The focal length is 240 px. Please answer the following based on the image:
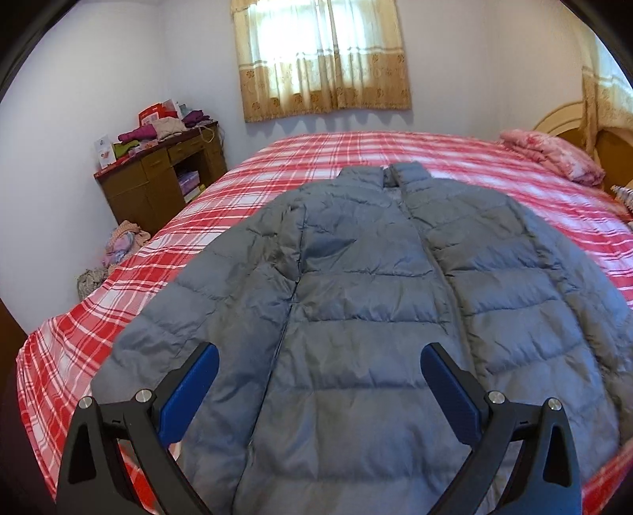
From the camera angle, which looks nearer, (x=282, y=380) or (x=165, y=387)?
(x=165, y=387)

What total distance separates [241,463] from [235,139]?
2670mm

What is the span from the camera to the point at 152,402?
0.060 meters

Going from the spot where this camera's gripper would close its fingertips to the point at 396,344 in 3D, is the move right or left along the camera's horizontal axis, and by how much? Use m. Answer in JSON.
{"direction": "right", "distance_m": 0.069}

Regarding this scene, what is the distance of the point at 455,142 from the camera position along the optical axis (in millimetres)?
964

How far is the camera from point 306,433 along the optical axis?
0.504 feet

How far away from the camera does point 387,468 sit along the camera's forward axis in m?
0.124

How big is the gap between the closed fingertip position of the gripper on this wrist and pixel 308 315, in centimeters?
10.5

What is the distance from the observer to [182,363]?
0.216m

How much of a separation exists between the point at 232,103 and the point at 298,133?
2.567 feet

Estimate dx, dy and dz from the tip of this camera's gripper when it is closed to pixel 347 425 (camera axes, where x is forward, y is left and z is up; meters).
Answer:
(0.024, -0.023, -0.080)

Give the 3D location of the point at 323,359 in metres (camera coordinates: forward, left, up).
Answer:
(0.199, -0.005, -0.075)

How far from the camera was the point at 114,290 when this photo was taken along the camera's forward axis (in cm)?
34.7

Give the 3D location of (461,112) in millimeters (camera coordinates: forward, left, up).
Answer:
(1651, -1376, 1521)

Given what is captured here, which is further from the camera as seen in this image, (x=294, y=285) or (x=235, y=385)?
(x=294, y=285)

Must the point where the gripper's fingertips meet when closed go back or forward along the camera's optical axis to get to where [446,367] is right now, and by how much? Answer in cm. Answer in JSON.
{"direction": "back", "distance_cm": 4.7}

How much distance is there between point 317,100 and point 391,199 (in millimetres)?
1978

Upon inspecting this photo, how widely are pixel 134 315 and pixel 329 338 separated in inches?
11.89

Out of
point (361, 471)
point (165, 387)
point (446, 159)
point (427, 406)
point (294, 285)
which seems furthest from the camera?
point (446, 159)

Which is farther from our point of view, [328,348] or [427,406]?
[328,348]

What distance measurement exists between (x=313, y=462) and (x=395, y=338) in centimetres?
12.7

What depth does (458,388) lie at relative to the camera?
0.230ft

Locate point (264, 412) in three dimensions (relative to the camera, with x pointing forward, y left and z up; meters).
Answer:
(0.167, 0.042, -0.113)

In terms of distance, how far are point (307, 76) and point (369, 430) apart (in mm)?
2399

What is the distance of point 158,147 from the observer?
133.2 cm

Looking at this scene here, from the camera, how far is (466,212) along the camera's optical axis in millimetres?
335

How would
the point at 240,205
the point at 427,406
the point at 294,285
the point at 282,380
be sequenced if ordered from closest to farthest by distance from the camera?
the point at 427,406 < the point at 282,380 < the point at 294,285 < the point at 240,205
